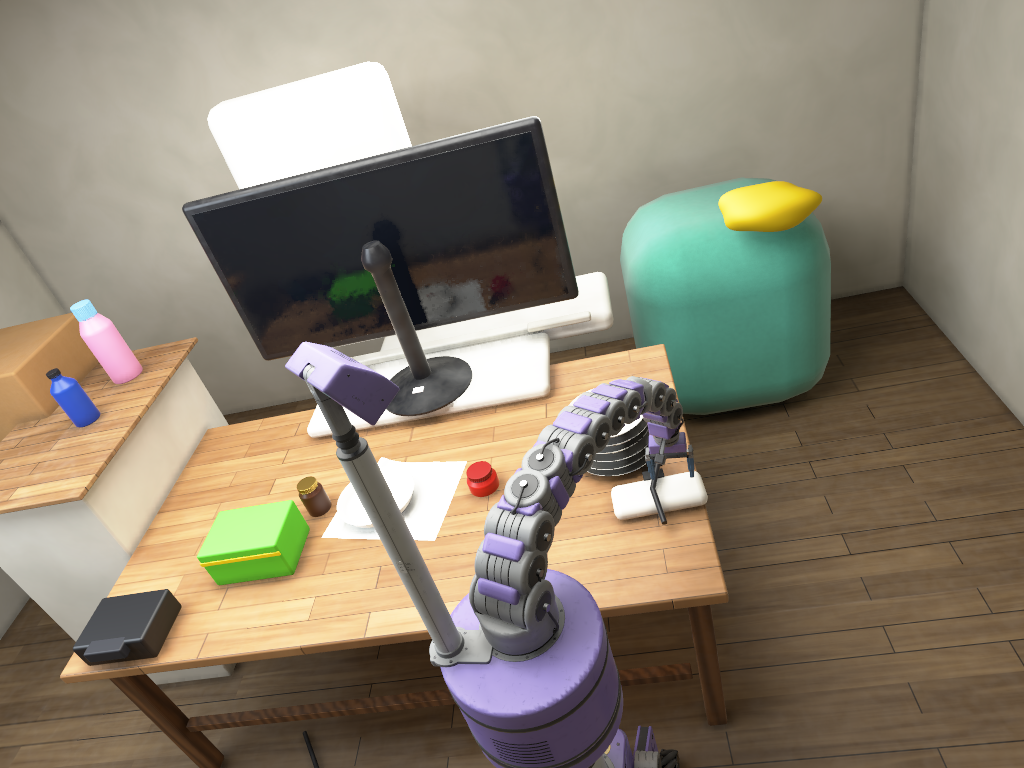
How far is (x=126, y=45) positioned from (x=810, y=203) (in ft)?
10.00

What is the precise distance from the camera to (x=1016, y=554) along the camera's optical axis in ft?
7.94

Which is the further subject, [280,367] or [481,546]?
[280,367]

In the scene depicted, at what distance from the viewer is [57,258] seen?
3894mm

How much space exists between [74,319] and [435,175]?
1.68 meters

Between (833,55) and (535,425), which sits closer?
(535,425)

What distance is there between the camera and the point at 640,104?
331.1 centimetres

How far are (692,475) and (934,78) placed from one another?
234.4 centimetres

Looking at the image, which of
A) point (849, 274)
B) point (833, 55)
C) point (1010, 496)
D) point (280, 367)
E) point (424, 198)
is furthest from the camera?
point (280, 367)

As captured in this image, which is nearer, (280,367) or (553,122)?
(553,122)

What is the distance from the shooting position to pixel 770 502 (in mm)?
2861

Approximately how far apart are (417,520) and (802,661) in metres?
1.33

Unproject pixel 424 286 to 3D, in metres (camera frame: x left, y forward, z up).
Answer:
(0.314, 2.550, 0.350)

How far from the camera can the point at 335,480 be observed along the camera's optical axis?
246.7 cm

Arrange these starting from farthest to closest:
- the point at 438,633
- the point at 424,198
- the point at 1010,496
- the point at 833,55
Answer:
1. the point at 833,55
2. the point at 1010,496
3. the point at 424,198
4. the point at 438,633

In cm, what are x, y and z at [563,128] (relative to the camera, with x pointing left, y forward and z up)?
(-24.6, 338.8, 122.0)

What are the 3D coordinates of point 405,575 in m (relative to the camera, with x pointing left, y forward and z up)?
(0.192, 1.281, -0.346)

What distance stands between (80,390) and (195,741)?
4.185ft

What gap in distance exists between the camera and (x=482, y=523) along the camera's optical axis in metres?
2.12

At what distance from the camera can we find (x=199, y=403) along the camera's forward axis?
294.5 cm

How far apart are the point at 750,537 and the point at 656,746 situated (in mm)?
964

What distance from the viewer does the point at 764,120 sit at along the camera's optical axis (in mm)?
3333

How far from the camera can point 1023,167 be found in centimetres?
253.5
